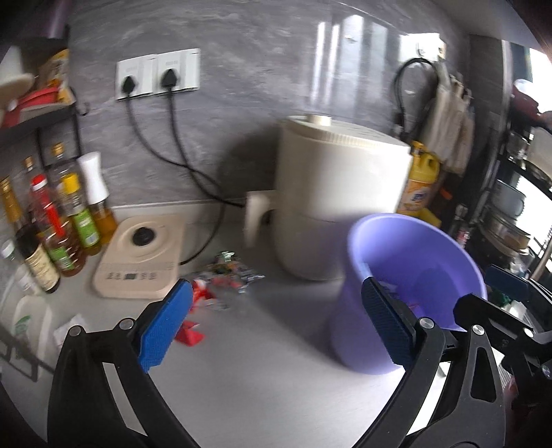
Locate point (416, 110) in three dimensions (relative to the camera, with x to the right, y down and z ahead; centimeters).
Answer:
(40.2, -31.5, 44.3)

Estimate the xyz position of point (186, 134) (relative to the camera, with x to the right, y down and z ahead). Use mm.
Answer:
(-183, -179, 381)

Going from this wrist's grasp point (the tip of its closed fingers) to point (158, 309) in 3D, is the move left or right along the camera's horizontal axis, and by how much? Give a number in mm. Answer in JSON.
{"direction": "left", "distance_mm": 51}

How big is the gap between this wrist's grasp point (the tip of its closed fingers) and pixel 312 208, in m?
0.174

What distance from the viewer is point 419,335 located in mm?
61

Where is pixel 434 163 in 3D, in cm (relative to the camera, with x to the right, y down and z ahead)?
(47.4, -17.3, 48.7)

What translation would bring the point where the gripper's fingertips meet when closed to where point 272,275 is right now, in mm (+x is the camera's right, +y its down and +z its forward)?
(-6, 63, 246)

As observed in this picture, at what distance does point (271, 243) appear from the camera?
448 millimetres

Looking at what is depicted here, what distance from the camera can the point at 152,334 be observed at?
0.064 metres

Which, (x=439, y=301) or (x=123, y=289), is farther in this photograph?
(x=123, y=289)

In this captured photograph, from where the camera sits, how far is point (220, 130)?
0.397 metres

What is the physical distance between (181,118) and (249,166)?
183mm

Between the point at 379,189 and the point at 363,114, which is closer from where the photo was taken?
the point at 379,189

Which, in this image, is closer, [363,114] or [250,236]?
[250,236]

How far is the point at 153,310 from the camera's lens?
0.075 meters

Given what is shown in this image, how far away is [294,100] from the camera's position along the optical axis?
394 millimetres

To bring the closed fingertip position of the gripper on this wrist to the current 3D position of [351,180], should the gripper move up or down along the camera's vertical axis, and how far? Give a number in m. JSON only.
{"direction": "up", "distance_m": 0.088}

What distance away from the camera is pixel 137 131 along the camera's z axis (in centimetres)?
34.4

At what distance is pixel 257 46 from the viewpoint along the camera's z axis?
0.309 metres

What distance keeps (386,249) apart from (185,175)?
0.417 m

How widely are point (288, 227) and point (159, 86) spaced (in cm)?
36.6

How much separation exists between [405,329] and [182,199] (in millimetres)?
488

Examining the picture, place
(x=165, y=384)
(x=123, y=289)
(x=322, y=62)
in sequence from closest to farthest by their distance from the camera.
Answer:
(x=165, y=384), (x=123, y=289), (x=322, y=62)

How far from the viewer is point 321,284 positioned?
365 mm

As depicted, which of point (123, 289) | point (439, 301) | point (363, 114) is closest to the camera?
point (439, 301)

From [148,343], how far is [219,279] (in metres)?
0.262

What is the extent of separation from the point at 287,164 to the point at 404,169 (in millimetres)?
184
